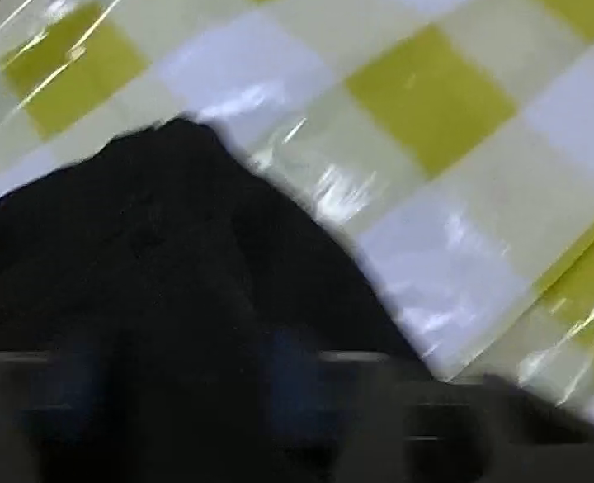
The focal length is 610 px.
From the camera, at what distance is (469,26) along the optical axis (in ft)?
0.812

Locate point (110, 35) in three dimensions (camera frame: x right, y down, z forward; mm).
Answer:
(-78, -88, 243)

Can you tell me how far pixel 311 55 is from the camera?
0.241 m

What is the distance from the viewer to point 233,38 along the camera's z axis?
242mm

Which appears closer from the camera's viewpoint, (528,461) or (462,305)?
(528,461)

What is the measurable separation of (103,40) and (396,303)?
0.529 feet

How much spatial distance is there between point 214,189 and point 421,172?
0.081 meters

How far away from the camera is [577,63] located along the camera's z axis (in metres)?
0.239

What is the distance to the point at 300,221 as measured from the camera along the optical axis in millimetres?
186

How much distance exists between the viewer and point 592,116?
229 mm

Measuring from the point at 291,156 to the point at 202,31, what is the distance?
0.070 meters

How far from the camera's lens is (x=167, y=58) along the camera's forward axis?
0.781ft

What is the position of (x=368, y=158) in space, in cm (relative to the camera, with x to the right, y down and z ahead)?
(2.6, -3.0, 22.4)

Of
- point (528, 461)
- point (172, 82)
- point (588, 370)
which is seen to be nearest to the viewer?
point (528, 461)

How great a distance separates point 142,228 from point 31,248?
0.117ft

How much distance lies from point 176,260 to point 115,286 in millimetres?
18

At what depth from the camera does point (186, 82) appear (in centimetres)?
23.3

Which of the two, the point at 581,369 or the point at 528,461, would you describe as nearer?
the point at 528,461

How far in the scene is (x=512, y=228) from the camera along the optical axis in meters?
0.212

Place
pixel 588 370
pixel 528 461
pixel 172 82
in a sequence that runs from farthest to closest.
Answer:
pixel 172 82 > pixel 588 370 > pixel 528 461

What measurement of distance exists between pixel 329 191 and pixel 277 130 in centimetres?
3.1

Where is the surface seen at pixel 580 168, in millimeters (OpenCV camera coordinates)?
(111, -25, 220)
